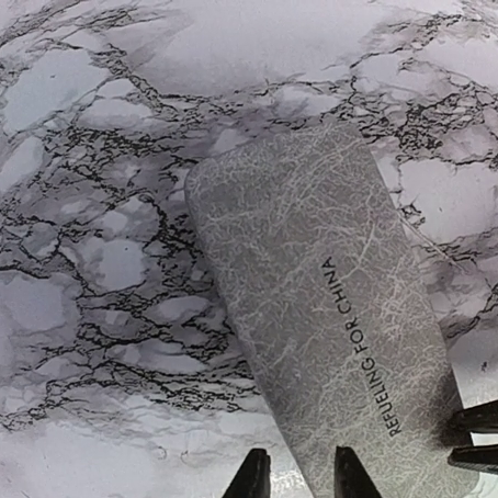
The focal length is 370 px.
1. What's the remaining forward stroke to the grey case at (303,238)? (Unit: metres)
0.048 metres more.
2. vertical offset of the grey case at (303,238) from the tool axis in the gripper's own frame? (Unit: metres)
It's 0.048 metres up.
